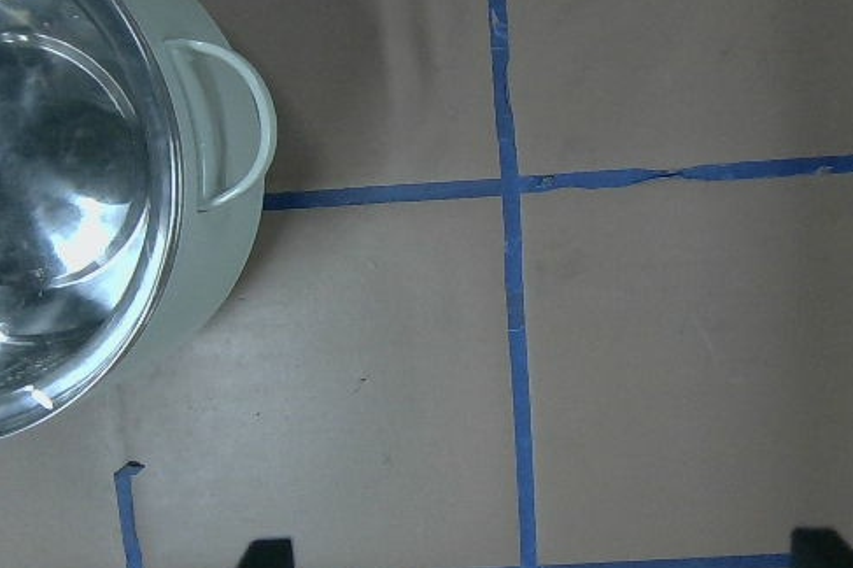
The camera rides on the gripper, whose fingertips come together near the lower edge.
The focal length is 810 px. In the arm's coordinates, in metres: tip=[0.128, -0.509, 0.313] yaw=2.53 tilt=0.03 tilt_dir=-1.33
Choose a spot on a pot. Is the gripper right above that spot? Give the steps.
Pot: at (218, 276)
Spot straight below the gripper: (511, 307)
Offset right in the image ≈ -0.146 m
Offset up in the image ≈ 0.029 m
Image right, in the arm's axes = (cos(yaw), sin(yaw)) = (cos(2.53), sin(2.53)) = (-0.819, 0.574)
Image up, in the arm's axes = (-sin(yaw), cos(yaw)) = (-0.574, -0.819)
Move = offset right × image right + offset up × image up = -0.146 × (-0.819, 0.574) + 0.029 × (-0.574, -0.819) = (0.103, -0.108) m
Goal = tip + move = (0.128, -0.509) + (0.103, -0.108) = (0.231, -0.617) m
Length of the move = √(0.103² + (-0.108)²) = 0.149 m
Lined up (within 0.02 m)? 0.149 ≥ 0.02, so no
